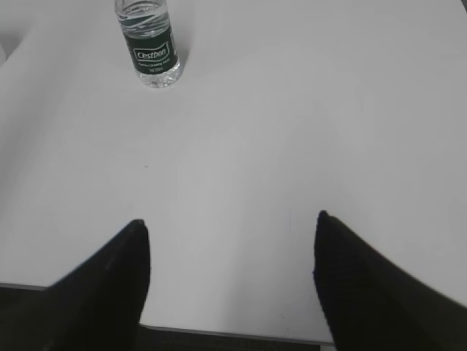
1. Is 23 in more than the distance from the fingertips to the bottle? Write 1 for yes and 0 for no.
1
